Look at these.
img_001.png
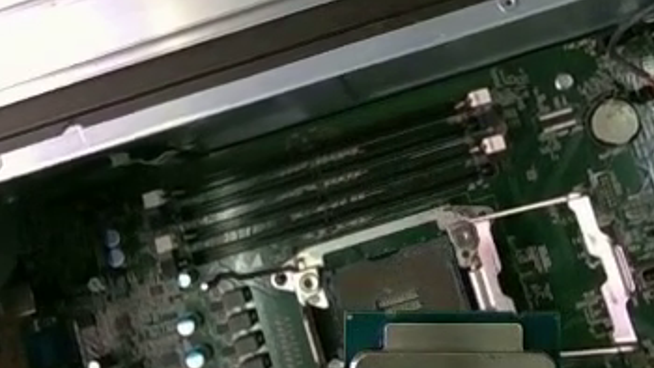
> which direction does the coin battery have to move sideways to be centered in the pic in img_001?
left
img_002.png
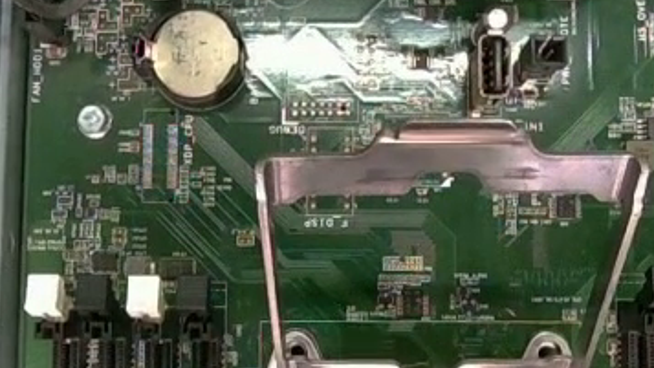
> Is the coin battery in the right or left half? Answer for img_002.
left
